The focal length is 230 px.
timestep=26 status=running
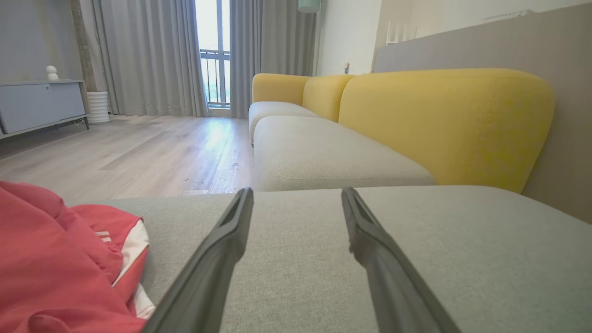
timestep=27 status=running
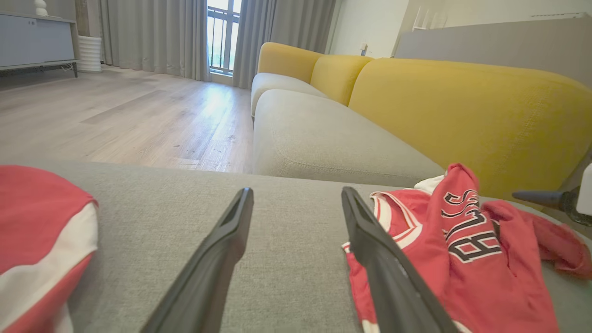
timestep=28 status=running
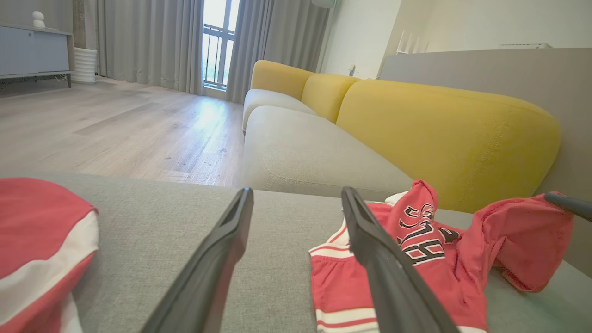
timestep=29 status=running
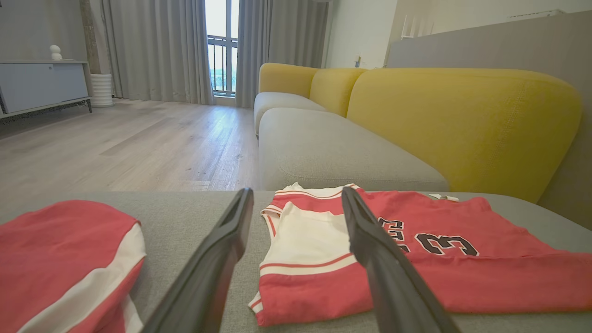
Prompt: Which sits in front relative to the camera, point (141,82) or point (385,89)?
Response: point (385,89)

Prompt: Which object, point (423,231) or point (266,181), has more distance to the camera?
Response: point (266,181)

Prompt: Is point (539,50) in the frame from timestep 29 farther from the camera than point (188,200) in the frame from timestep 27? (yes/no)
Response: yes

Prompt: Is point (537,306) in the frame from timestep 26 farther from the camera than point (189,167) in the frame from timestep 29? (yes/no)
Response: no

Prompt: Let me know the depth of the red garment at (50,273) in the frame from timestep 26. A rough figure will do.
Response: 17 cm

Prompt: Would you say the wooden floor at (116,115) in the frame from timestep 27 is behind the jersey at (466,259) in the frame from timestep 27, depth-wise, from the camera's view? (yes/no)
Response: yes

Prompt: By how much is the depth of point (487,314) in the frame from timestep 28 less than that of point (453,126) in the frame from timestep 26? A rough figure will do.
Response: 49 cm

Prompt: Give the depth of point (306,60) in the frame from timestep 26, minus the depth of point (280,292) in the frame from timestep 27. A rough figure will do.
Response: 329 cm

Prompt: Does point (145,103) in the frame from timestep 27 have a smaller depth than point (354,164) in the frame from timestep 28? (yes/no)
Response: no

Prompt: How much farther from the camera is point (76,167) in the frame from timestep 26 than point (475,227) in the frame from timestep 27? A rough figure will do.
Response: 117 cm

